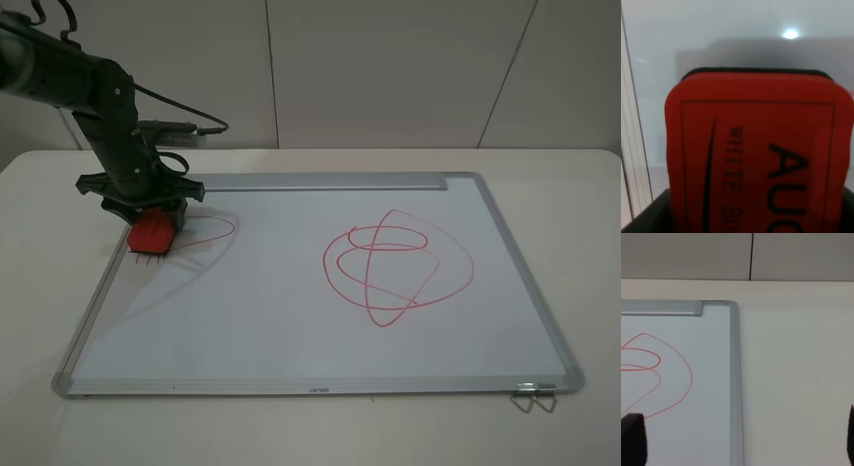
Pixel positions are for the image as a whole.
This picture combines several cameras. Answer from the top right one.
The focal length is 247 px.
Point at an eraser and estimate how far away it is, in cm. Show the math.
Pixel: (760, 161)
Edges: (666, 156), (849, 156)
Apparent span = 849 − 666 = 183 px
Actual span ≈ 5.8 cm
Depth = focal length × actual span ÷ apparent span = 247 × 5.8 ÷ 183 = 7.8 cm
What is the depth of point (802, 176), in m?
0.08
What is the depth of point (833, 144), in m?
0.08
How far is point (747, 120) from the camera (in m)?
0.08
